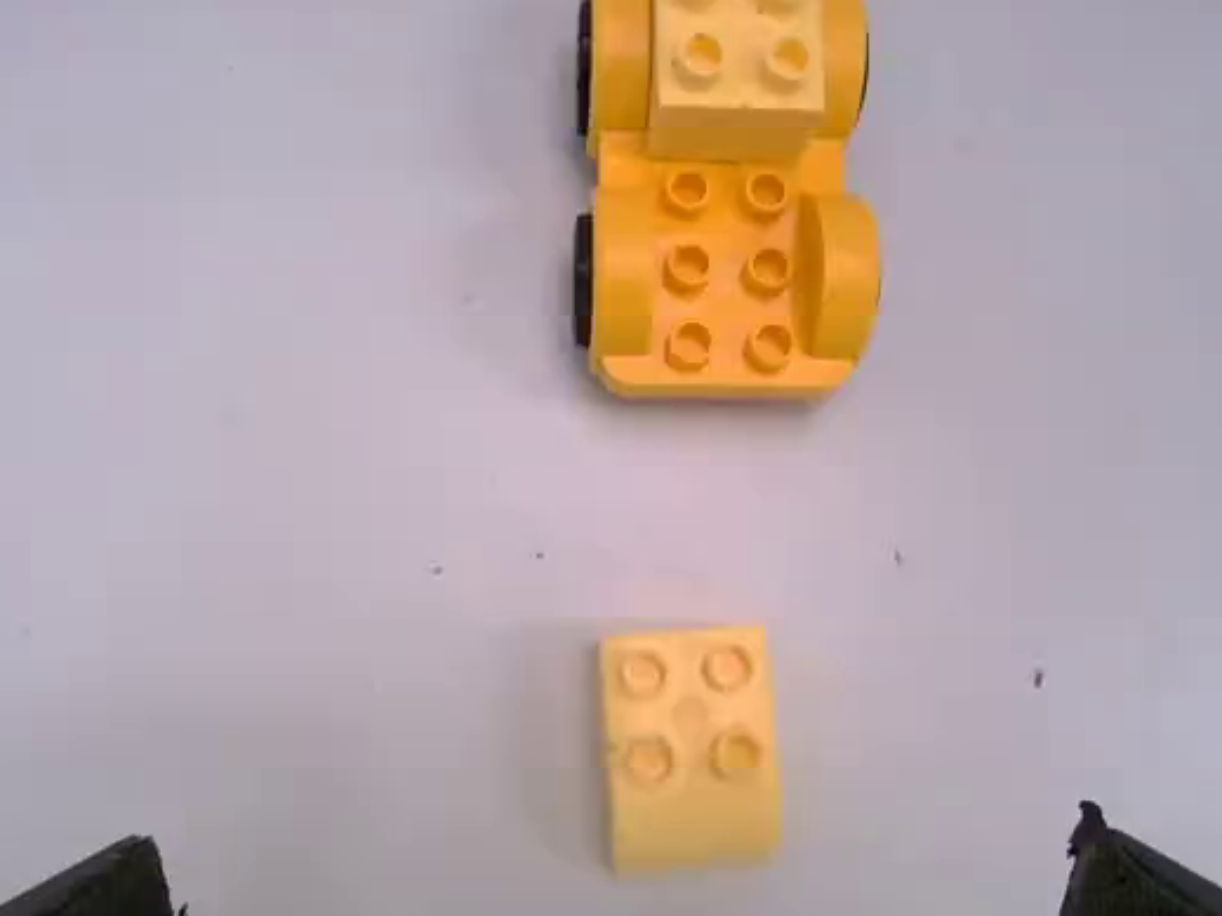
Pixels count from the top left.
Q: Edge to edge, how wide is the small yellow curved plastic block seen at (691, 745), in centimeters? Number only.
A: 3.2
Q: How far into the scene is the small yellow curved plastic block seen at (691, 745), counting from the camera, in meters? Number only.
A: 0.172
